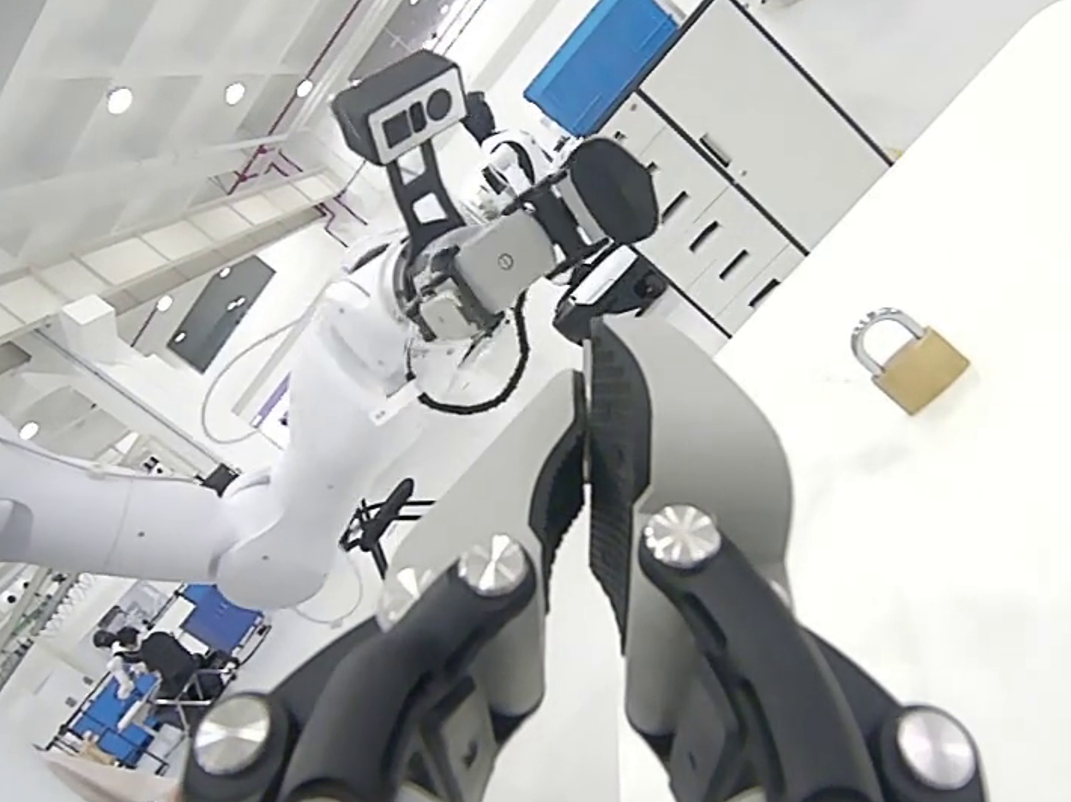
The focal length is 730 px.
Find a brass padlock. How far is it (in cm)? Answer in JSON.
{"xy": [922, 368], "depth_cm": 39.8}
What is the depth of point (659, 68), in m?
2.110
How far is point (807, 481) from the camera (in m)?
0.456
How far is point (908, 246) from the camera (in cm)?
53.8
